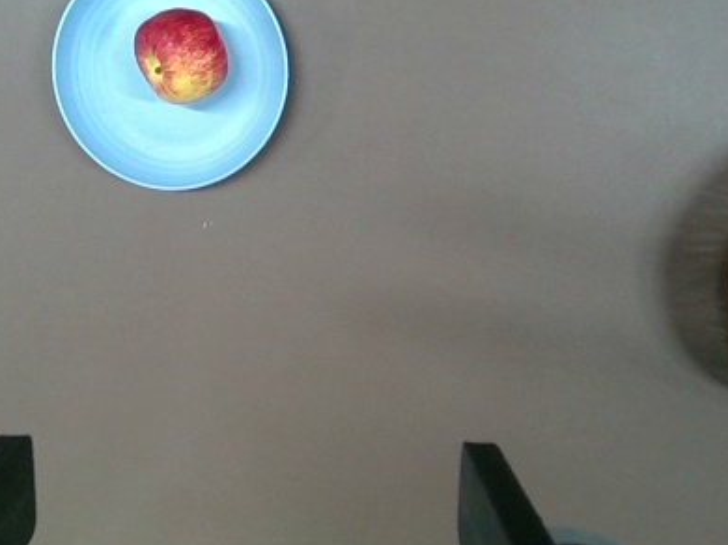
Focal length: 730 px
Can the hand, opened 0.2m, get around the apple?
yes
